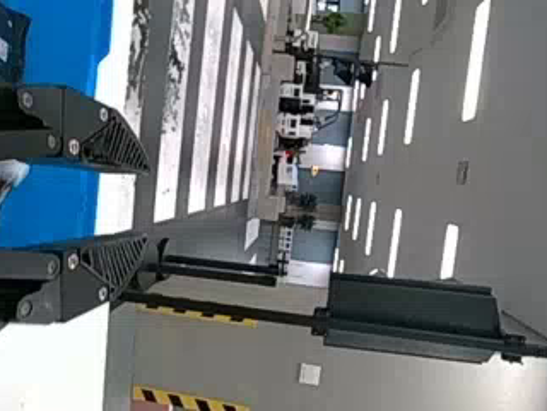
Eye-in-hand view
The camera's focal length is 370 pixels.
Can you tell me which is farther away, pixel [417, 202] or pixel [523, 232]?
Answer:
It's pixel [417, 202].
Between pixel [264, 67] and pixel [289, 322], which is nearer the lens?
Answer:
Should be pixel [289, 322].
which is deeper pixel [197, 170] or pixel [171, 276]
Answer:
Farther: pixel [197, 170]
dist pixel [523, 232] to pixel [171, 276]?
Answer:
Roughly 2.60 m in a straight line.
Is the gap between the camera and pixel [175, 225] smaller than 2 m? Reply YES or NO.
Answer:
NO
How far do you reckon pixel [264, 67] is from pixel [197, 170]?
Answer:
About 3.67 m, straight-line.
